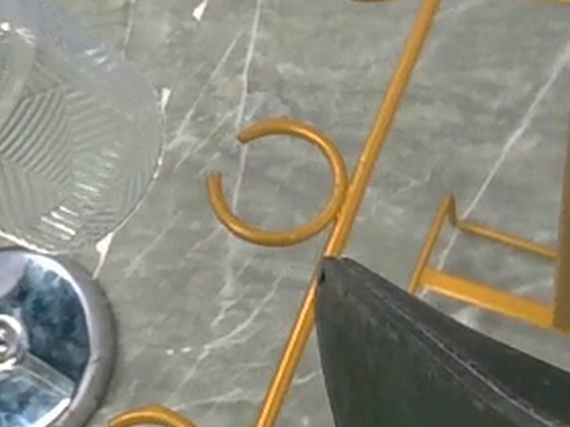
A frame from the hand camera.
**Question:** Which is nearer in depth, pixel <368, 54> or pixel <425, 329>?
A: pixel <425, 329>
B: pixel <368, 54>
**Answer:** A

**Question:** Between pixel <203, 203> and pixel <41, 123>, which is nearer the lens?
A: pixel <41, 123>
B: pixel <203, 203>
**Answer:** A

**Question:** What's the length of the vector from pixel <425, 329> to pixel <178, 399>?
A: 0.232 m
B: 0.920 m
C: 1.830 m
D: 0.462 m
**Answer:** D

